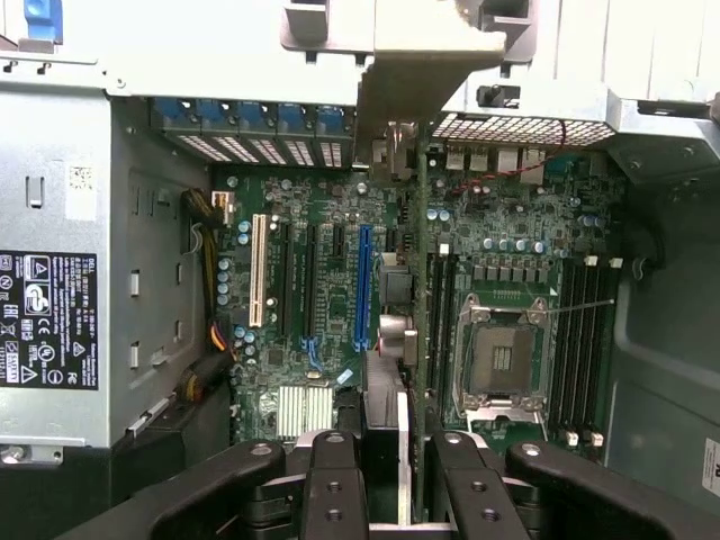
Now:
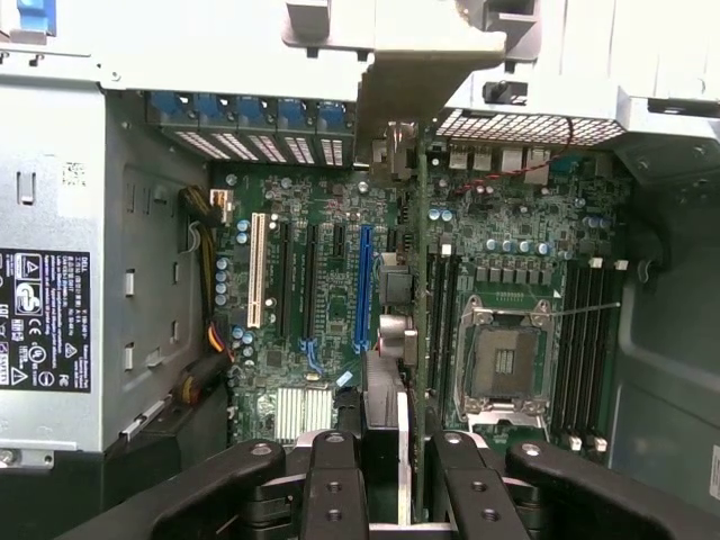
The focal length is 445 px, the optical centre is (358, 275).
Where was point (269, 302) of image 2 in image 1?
[270, 301]
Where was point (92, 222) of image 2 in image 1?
[99, 224]
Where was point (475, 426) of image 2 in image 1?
[473, 423]
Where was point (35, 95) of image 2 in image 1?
[43, 101]
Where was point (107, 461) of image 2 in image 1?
[114, 457]
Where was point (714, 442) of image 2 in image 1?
[707, 435]
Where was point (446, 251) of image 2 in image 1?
[443, 250]
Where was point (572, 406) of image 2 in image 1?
[568, 402]
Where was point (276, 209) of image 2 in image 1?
[276, 210]
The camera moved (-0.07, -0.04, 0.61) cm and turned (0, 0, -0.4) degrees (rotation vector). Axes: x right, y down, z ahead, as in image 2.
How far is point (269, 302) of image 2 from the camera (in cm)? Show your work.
Same point in image 1: (270, 301)
Lens distortion: small
Without the rotation = (270, 301) rotated by (0, 0, 0.4) degrees = (270, 300)
Shift in y = 300 − 302 = -2 px, too small to triangulate
Estimated depth ≈ 34.0 cm
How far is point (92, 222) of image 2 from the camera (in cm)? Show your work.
Same point in image 1: (99, 224)
Lens distortion: small
Without the rotation = (99, 224) rotated by (0, 0, 0.4) degrees = (99, 222)
Shift in x = 99 − 92 = 7 px, too small to triangulate
Estimated depth ≈ 19.5 cm
